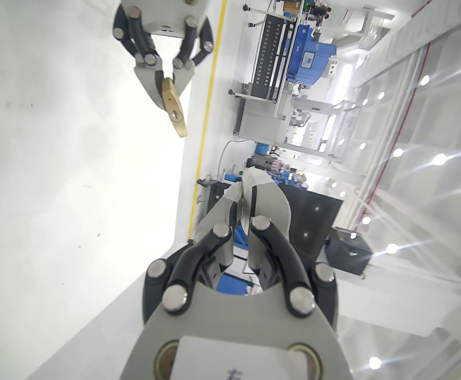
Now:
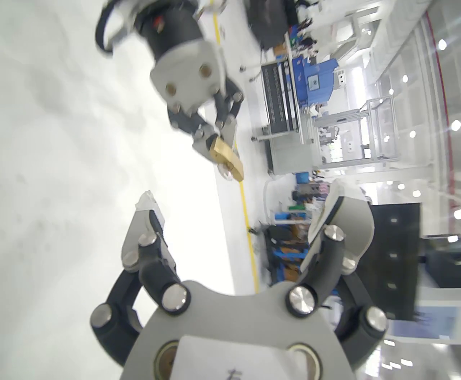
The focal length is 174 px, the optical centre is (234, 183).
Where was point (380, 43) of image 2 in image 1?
[379, 51]
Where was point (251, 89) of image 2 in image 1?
[248, 35]
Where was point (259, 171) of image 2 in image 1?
[225, 128]
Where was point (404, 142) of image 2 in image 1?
[353, 150]
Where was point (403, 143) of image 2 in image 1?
[352, 150]
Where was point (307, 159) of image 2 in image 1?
[272, 133]
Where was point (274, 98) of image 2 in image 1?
[266, 58]
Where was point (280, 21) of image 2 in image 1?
out of view
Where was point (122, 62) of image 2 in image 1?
out of view
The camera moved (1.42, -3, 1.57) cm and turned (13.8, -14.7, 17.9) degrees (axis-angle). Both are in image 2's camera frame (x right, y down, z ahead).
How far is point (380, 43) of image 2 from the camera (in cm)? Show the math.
In image 1: (379, 51)
Lens distortion: too large to triangulate
Depth ≈ 419.1 cm
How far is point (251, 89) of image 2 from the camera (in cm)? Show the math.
In image 1: (248, 35)
Lens distortion: too large to triangulate
Depth ≈ 281.4 cm
